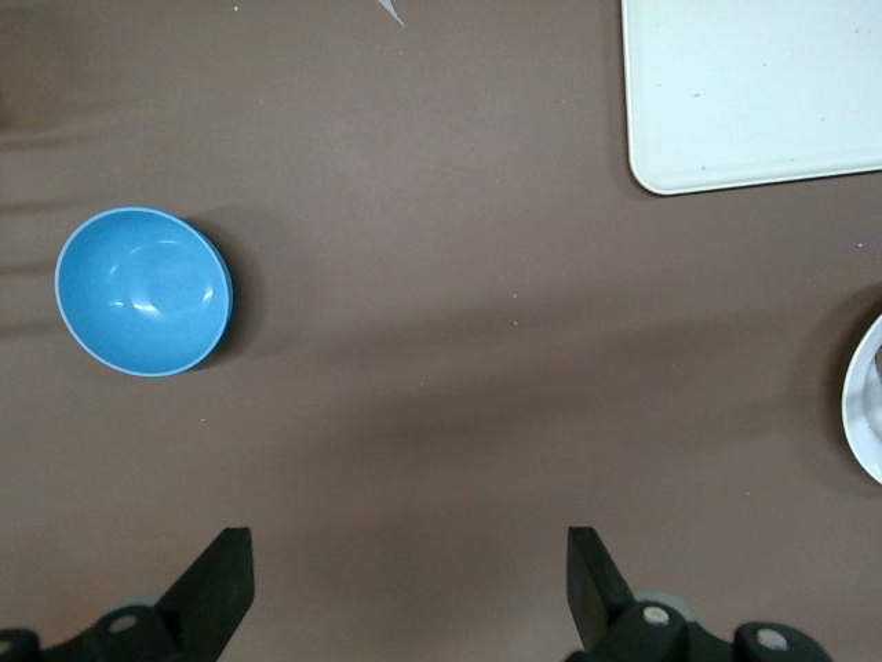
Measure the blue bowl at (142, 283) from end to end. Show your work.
Physical size ~ 13.1 cm
Edge pixels: (106, 363), (178, 220)
Size in the image = sqrt((178 - 106)**2 + (363 - 220)**2) = 160 px
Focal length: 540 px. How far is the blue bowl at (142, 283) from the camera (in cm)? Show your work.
Depth = focal length * physical size / size in the image = 540 * 13.1 / 160 = 44.2 cm
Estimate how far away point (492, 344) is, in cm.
48.7
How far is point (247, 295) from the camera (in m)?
0.472
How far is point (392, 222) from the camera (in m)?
0.463
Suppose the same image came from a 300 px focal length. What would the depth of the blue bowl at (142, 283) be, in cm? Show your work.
Depth = focal length * physical size / size in the image = 300 * 13.1 / 160 = 24.6 cm
